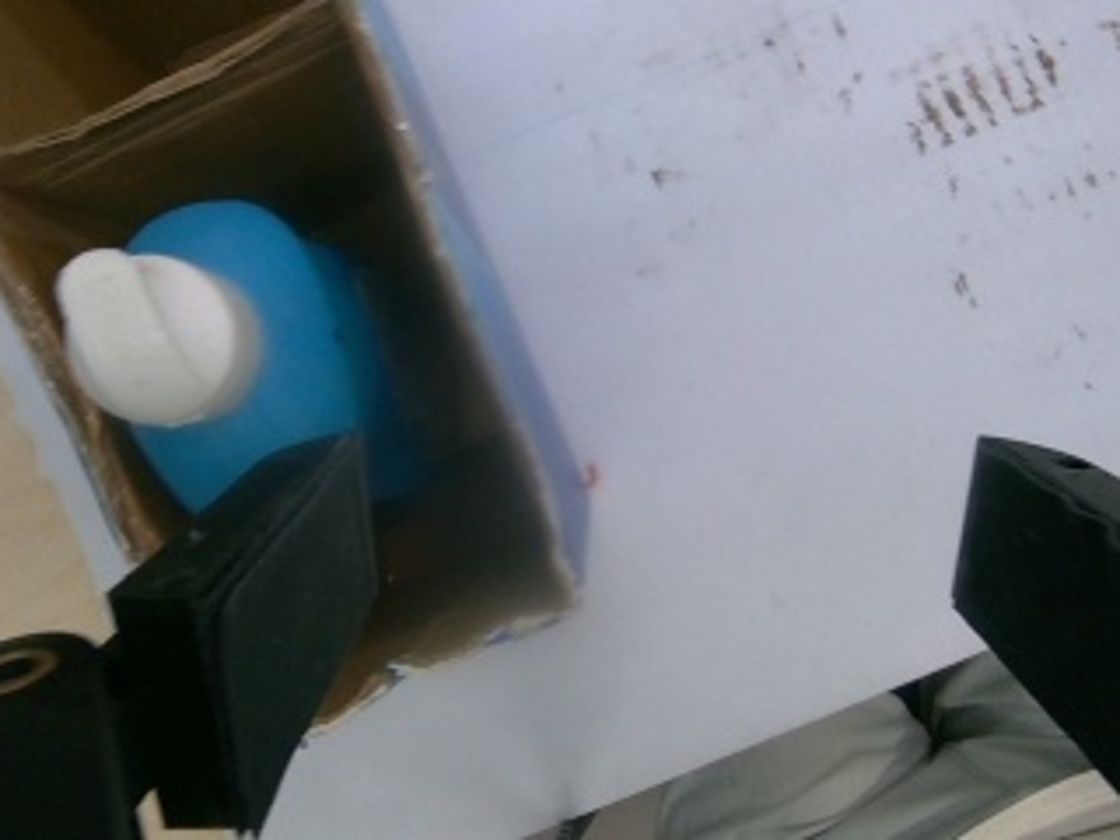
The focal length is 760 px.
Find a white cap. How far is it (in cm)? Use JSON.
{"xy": [162, 323], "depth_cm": 13.7}
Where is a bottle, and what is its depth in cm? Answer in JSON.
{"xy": [225, 348], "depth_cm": 14.4}
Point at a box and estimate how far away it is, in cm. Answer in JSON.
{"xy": [110, 113], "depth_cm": 16.8}
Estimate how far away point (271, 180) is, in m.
0.24
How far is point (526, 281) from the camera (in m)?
0.34
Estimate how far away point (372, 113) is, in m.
0.23
